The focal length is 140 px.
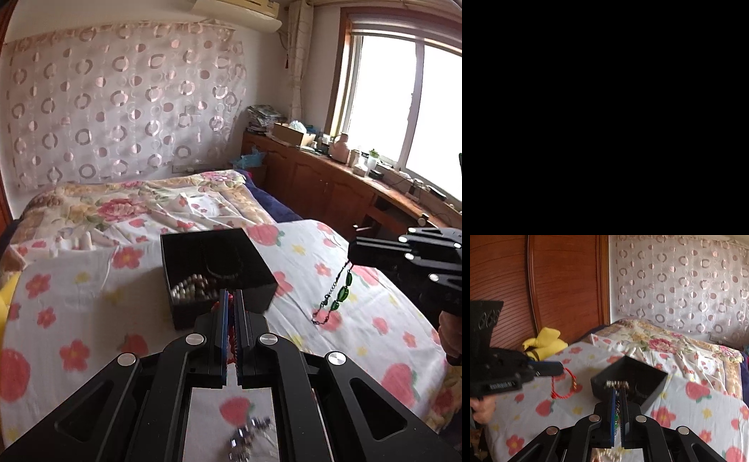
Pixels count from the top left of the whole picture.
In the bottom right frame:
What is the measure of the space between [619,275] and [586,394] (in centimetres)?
219.4

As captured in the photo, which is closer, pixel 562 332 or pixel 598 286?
pixel 562 332

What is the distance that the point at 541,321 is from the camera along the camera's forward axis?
868mm

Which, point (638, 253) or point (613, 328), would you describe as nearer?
point (613, 328)

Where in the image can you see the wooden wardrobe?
(508, 275)

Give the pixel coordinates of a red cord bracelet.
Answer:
(565,383)

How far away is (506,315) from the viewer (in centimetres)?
65.5

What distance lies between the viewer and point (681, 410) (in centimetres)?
25.4

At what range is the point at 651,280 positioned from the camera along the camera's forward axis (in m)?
1.791

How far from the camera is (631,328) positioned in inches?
50.96

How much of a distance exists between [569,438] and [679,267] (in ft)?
6.853

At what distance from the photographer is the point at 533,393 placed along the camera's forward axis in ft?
1.058

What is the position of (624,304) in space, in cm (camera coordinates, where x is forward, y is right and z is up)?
(223.8, 25.3, 75.3)

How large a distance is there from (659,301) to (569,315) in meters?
1.412

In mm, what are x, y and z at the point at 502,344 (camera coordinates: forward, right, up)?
(675, -694, 40)

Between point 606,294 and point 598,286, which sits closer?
point 598,286

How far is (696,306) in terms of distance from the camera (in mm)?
1570

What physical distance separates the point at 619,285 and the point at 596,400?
219.5 centimetres

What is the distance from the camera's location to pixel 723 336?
4.726 feet
